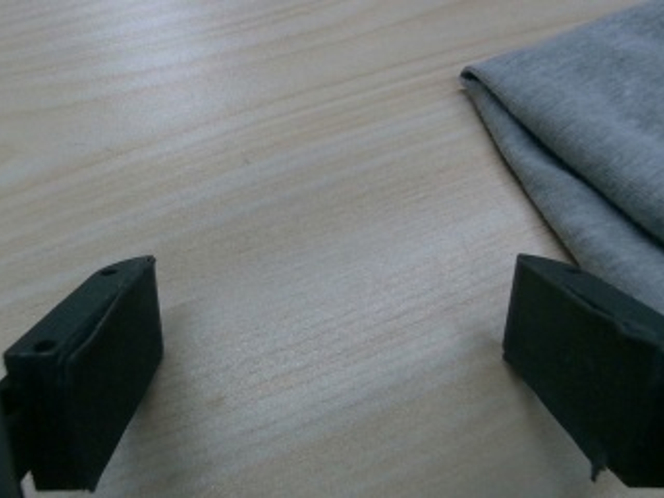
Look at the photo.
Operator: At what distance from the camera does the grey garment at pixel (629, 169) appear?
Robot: 11.6cm
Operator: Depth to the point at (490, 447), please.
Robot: 9.7cm
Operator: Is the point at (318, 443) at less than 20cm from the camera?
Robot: yes
